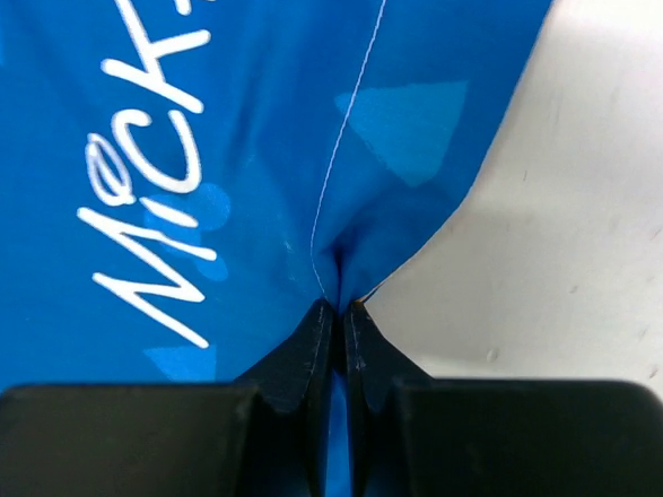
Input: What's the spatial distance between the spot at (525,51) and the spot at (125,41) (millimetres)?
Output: 122
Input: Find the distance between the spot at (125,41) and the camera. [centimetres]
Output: 14.2
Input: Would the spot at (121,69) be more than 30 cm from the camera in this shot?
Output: No
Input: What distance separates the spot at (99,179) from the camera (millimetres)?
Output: 159
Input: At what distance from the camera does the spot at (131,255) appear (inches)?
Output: 6.6
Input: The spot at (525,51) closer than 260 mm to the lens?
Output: Yes
